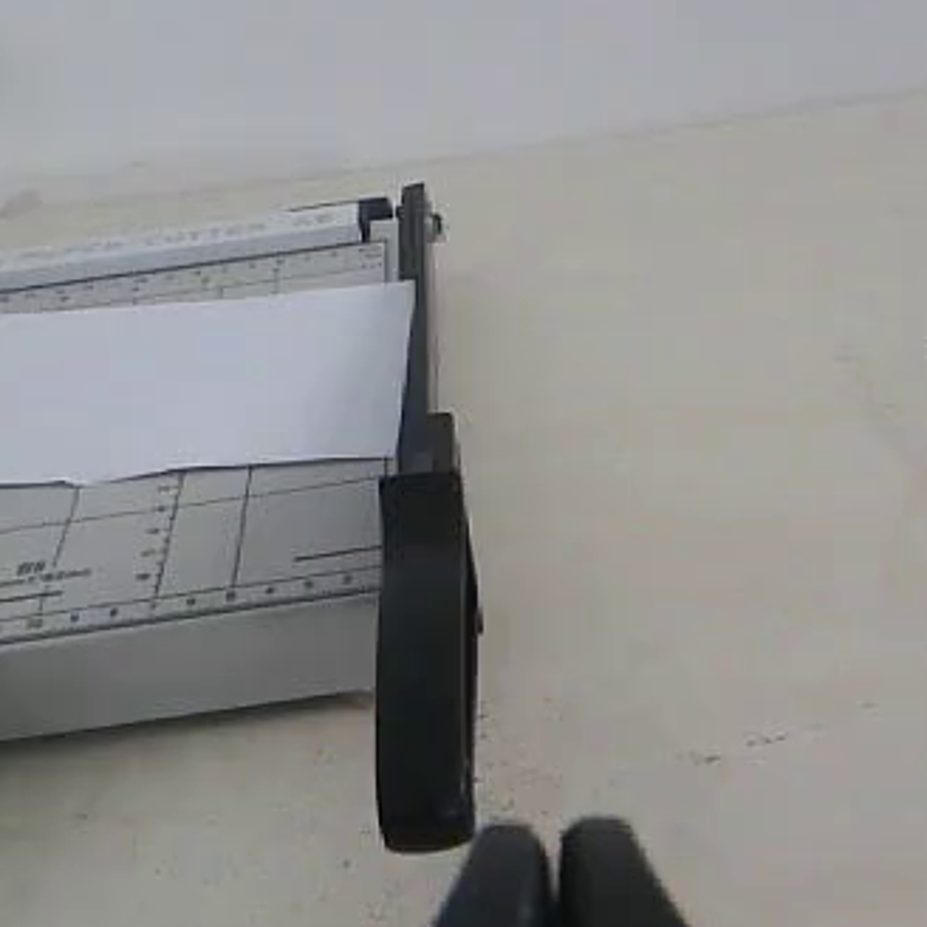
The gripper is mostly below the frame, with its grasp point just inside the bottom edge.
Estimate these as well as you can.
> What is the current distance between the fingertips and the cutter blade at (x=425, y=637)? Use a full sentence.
From the end effector fingertips to the cutter blade at (x=425, y=637) it is 6.7 in.
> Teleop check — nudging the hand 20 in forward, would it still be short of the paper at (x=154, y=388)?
no
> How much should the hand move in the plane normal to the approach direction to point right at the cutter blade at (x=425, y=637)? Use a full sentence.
In the gripper frame, pointing the fingers straight at the cutter blade at (x=425, y=637) calls for a shift of 1.0 in left and 1.8 in down.
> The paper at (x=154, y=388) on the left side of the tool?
yes
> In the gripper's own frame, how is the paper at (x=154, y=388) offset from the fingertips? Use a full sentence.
Measured from the fingertips in the tool frame, the paper at (x=154, y=388) lies 4.9 in left, 1.4 in down and 13.3 in forward.
